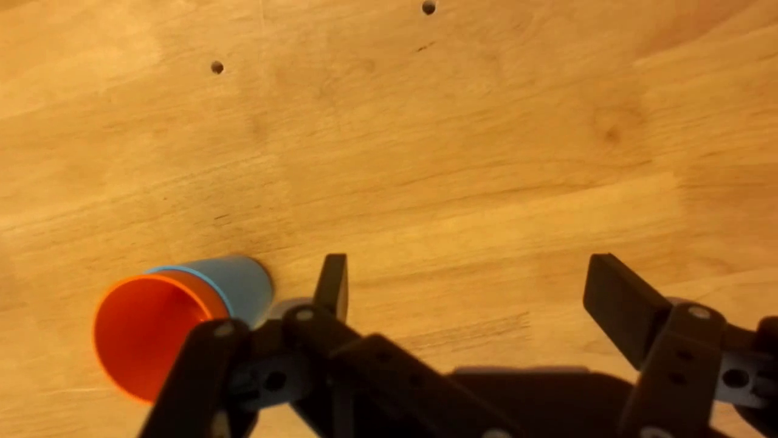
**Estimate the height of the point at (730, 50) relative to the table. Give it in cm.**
It's 0.0 cm up.

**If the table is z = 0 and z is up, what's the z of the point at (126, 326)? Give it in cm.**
Its height is 7.3 cm.

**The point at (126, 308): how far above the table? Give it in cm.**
It's 7.4 cm up.

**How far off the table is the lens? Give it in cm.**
The camera is at 32.0 cm.

